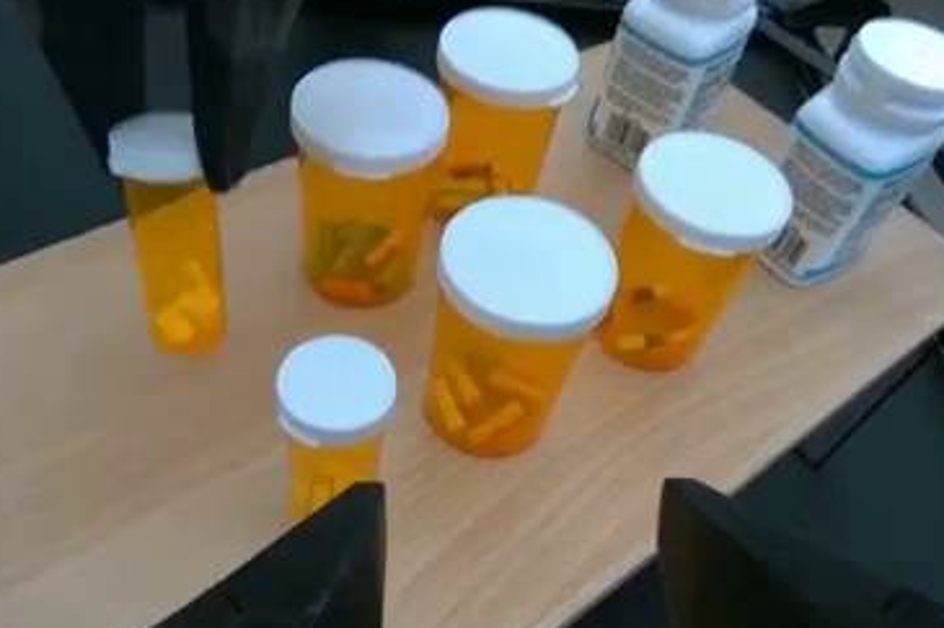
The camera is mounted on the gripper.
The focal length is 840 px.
Prompt: how much further does the gripper need to advance to be level with the small orange bottle
Give it in inches. Number only.
Response: 2.8

Prompt: What lateral offset do the fingertips have to make up to be aligned with the small orange bottle in inches? Number only. Use signs: + is right.
Response: -1.3

